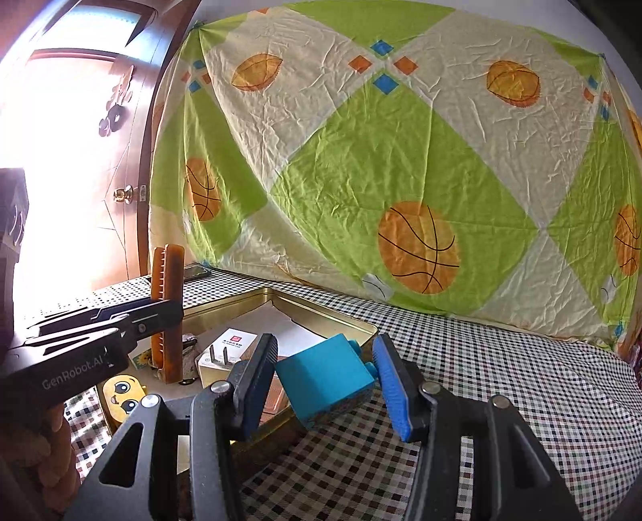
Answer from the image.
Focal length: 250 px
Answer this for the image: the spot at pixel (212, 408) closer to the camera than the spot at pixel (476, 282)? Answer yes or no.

Yes

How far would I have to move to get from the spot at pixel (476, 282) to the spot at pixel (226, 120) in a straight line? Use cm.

65.8 centimeters

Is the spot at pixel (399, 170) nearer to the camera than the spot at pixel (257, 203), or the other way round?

The spot at pixel (399, 170)

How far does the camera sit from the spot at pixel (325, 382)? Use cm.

9.8 centimeters

